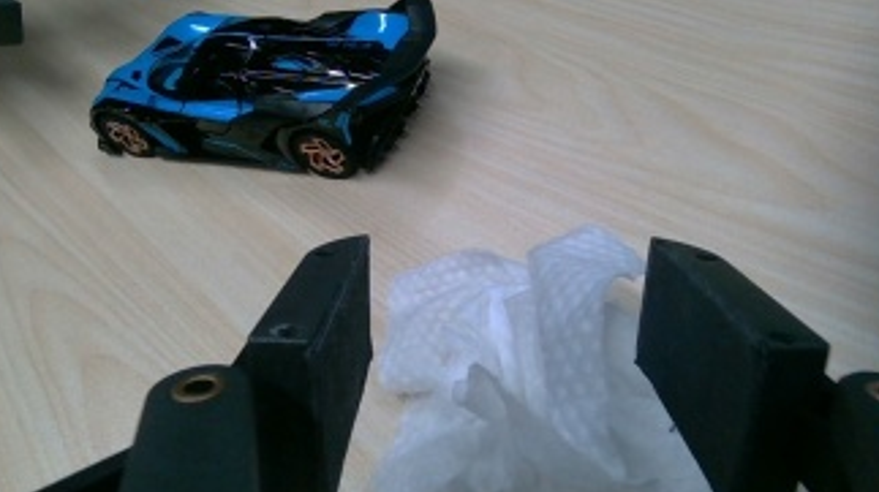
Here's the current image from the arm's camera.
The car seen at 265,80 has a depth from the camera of 20.8 centimetres.
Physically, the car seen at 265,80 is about 12.9 centimetres in length.
